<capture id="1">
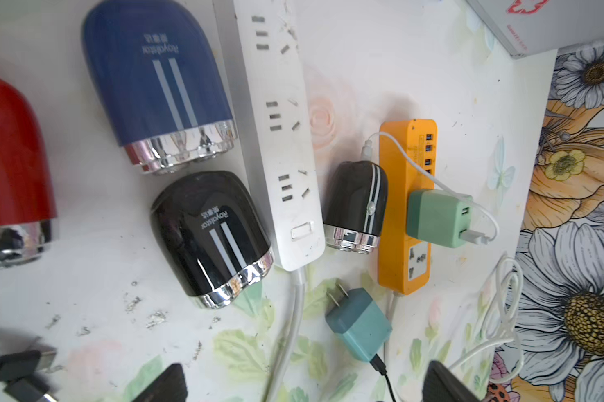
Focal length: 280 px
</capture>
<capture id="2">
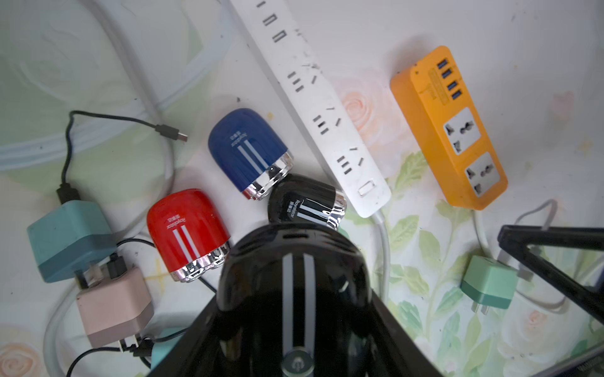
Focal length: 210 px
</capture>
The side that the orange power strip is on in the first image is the right.
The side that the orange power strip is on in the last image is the right.
